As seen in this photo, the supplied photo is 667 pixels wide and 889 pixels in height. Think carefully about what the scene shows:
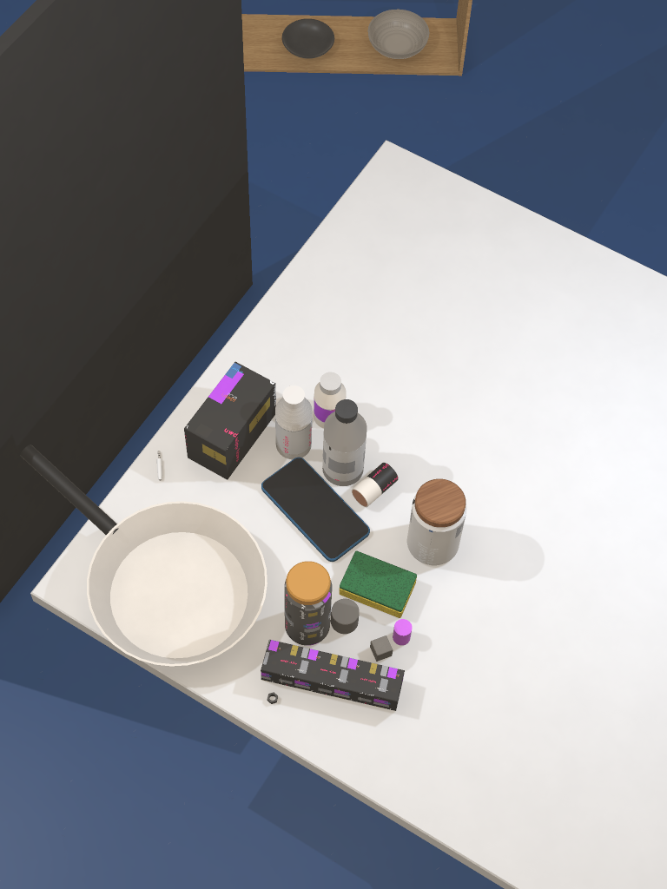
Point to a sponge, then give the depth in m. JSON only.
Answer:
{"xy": [378, 584], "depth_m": 2.048}

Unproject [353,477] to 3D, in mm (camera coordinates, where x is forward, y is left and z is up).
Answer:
(2134, -27, -46)

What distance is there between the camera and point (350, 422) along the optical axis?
2.026 metres

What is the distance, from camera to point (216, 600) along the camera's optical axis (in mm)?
2057

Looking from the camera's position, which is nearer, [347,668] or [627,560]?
[347,668]

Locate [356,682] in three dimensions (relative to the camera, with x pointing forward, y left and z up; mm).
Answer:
(1969, -30, -309)

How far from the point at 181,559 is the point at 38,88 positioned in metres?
0.659

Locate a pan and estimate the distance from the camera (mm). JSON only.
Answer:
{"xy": [168, 576], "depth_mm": 2072}

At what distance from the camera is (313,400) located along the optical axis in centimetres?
216.7

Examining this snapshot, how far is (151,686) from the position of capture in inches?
104.78

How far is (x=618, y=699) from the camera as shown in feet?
6.579

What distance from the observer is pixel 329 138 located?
328.0 centimetres

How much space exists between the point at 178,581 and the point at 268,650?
172 mm

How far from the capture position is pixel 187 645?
2024mm

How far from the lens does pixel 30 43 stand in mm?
1940

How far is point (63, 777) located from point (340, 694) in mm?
790

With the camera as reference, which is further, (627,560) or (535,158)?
(535,158)

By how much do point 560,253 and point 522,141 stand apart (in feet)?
3.269

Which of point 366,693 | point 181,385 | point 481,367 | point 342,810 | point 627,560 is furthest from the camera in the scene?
point 181,385
